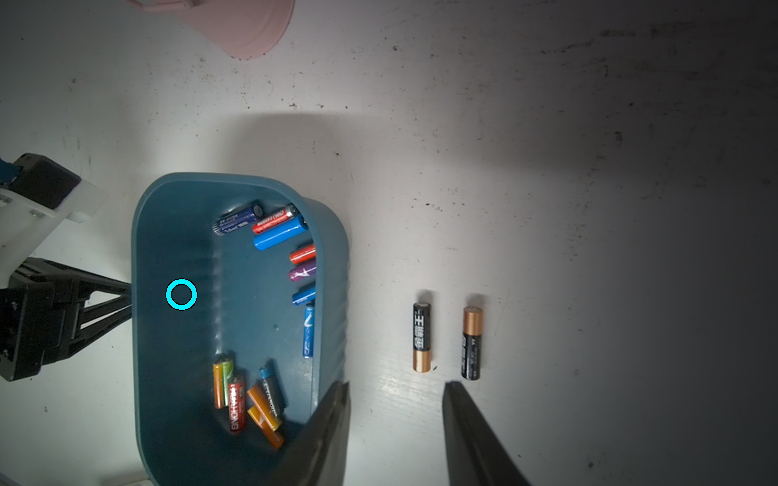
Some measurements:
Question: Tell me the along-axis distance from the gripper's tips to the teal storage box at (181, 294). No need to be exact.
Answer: 13 centimeters

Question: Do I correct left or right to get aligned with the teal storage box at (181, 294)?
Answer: left

